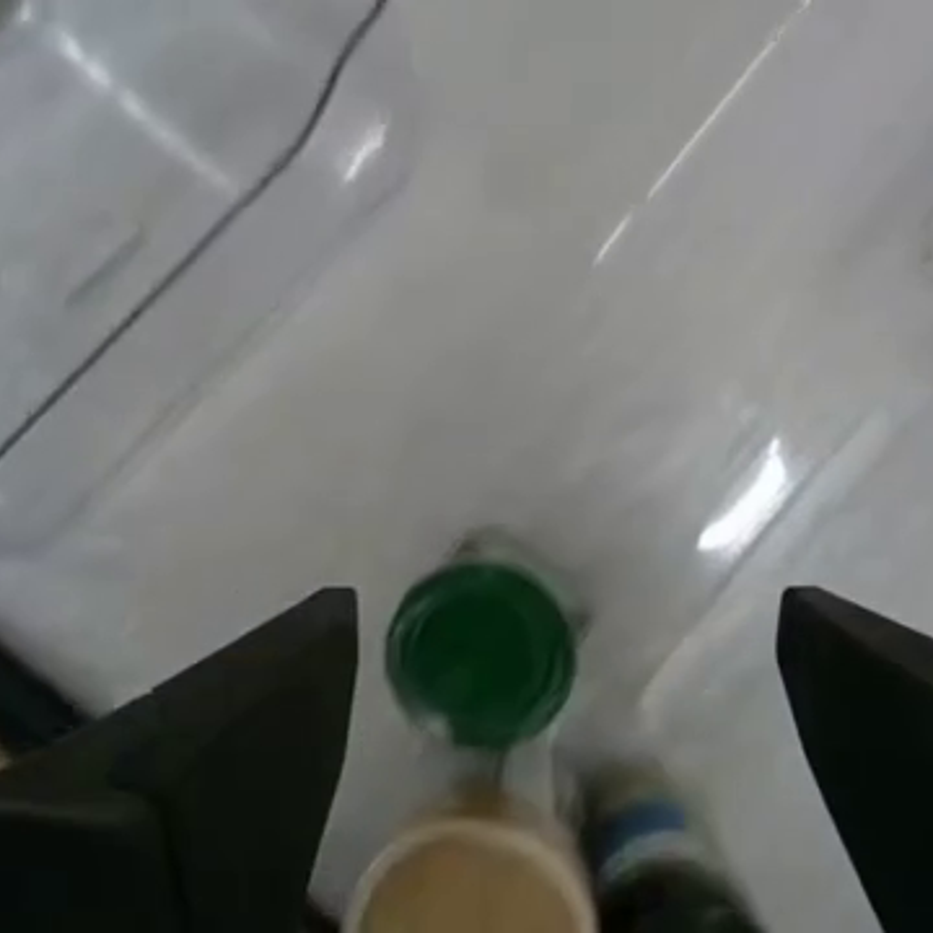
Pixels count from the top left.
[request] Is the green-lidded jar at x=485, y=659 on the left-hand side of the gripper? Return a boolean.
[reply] true
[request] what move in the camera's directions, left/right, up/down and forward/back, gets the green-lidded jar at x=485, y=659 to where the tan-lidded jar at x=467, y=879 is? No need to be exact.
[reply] left 0 cm / down 5 cm / back 0 cm
